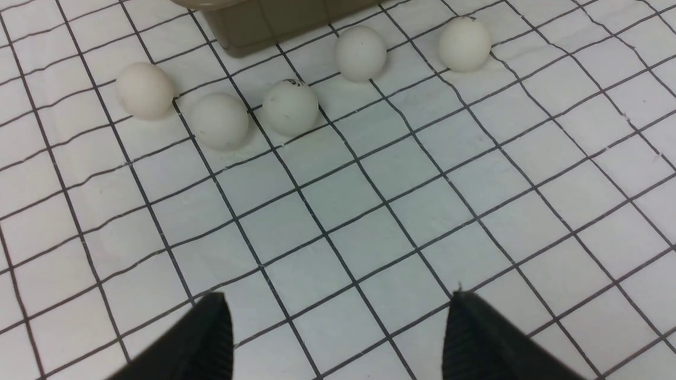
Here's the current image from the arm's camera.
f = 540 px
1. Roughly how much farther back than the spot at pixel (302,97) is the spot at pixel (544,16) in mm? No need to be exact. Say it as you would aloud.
Eighty-three millimetres.
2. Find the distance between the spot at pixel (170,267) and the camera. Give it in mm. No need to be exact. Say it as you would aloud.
Three hundred forty-four millimetres.
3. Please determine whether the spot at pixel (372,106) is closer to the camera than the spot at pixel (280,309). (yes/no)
No.
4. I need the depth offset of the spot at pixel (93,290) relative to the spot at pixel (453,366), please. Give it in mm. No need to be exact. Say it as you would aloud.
Two hundred twenty-eight millimetres.
